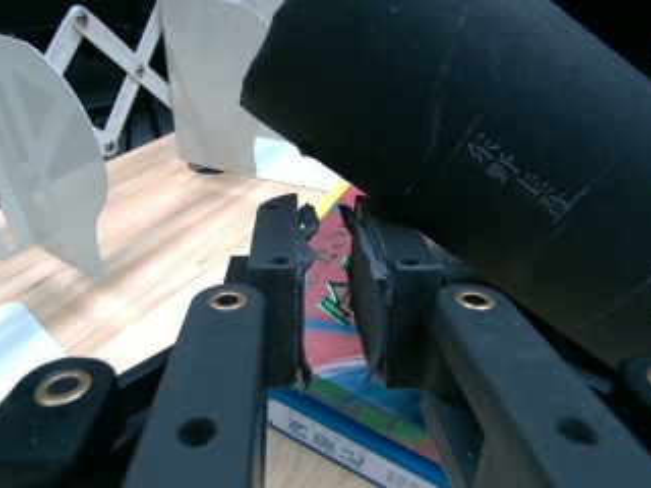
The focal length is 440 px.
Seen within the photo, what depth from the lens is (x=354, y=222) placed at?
0.111 m

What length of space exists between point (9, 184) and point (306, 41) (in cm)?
22.3

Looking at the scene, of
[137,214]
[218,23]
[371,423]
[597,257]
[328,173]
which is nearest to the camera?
[597,257]

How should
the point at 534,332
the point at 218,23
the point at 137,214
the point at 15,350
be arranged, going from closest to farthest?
the point at 534,332, the point at 15,350, the point at 218,23, the point at 137,214

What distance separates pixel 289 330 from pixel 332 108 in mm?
47

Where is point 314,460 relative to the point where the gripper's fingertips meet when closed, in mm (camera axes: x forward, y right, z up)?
(89, -8, -97)

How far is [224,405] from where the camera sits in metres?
0.054

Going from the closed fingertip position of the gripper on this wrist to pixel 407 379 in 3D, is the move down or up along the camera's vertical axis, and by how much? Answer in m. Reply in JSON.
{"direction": "down", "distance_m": 0.025}

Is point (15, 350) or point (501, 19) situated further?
point (15, 350)

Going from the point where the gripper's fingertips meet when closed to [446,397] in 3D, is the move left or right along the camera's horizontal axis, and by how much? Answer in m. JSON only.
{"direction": "right", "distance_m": 0.019}

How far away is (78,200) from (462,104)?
19.6cm

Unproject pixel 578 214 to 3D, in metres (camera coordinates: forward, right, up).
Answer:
(0.089, 0.049, 0.006)

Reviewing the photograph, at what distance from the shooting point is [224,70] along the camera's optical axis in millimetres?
313

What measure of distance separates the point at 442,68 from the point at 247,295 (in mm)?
56

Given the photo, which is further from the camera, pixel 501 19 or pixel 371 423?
pixel 371 423

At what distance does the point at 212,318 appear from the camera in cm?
7.0

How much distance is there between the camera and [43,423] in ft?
0.167

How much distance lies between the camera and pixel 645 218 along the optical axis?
0.086 m

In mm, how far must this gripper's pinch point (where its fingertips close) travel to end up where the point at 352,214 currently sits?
13

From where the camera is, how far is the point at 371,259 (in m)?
0.093

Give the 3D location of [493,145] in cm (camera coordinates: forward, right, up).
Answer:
(8.8, 3.3, 1.9)

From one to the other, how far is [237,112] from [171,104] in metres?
0.063

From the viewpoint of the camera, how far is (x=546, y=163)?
8.7 cm

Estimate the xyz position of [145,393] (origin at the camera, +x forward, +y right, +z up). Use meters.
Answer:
(0.068, -0.029, -0.024)

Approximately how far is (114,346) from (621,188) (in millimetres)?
244

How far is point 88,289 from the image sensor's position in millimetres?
276

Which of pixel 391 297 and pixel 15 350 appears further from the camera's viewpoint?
pixel 15 350
